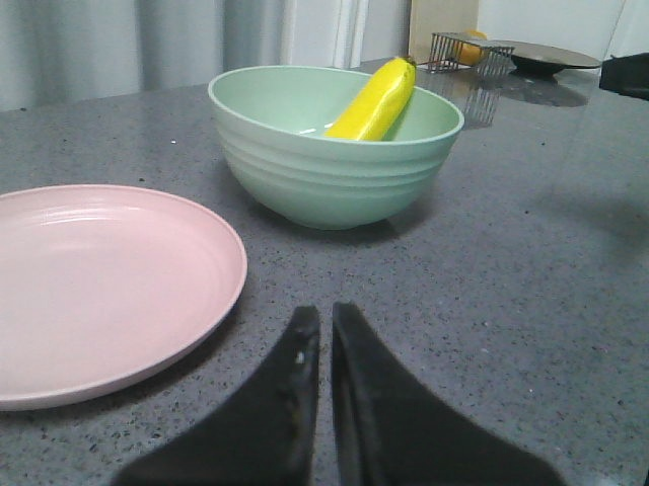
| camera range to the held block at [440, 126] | held block not found |
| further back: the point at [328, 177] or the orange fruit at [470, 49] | the orange fruit at [470, 49] |
